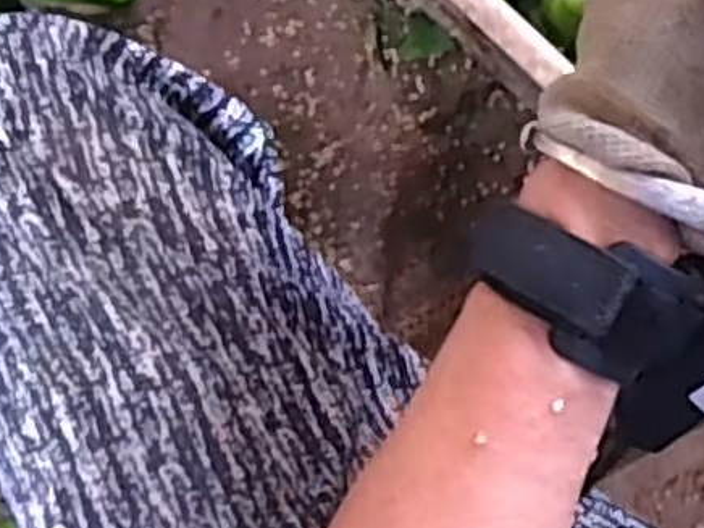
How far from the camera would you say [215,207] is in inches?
16.32

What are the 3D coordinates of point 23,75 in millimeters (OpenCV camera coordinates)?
(-120, -70, 388)

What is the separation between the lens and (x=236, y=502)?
372mm

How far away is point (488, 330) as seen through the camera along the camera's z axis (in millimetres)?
287

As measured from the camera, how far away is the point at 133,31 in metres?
0.773

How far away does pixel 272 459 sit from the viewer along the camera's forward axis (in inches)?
15.23

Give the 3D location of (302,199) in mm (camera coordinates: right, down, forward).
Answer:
(-35, -47, 760)

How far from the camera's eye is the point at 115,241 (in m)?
0.381

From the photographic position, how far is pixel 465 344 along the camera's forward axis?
0.294 m

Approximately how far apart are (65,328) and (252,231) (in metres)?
0.087

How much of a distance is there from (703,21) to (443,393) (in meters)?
0.122

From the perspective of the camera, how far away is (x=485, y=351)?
287 mm

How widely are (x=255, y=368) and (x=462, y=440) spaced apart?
128 mm

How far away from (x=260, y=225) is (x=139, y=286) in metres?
0.068

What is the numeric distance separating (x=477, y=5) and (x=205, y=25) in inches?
14.46

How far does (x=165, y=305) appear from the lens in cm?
38.1

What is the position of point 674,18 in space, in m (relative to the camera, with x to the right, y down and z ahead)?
(0.083, -0.063, 0.259)
